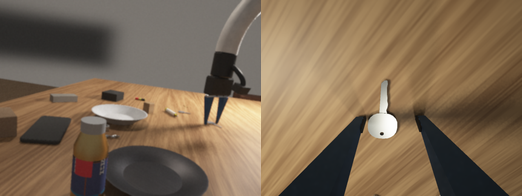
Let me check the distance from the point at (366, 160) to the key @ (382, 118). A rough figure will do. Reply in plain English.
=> About 6 cm apart.
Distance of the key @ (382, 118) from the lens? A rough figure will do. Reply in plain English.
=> About 13 cm.
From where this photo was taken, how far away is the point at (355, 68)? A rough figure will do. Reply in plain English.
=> Roughly 11 cm.
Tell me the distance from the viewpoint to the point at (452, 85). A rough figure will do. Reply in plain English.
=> Approximately 12 cm.
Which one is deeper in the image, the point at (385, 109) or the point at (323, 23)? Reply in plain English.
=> That would be the point at (385, 109).
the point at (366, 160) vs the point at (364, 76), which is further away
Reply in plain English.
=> The point at (366, 160) is the farther one.
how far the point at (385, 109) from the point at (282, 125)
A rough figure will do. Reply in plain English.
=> It's about 10 cm.
